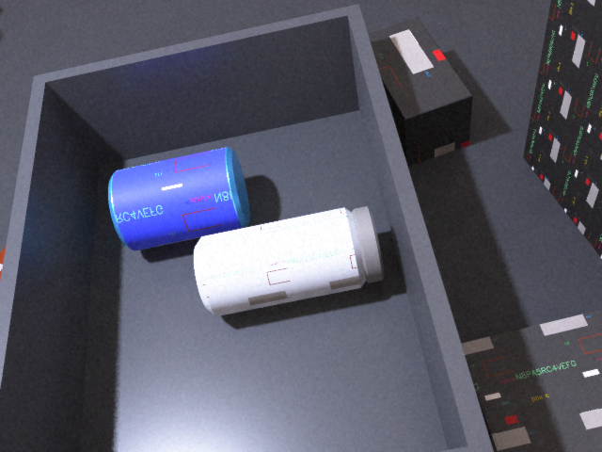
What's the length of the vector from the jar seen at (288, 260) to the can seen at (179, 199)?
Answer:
0.115 m
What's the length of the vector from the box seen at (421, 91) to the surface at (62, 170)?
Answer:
0.327 m
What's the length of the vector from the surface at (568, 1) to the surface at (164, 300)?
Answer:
0.394 m
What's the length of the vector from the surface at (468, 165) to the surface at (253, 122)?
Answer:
0.216 m
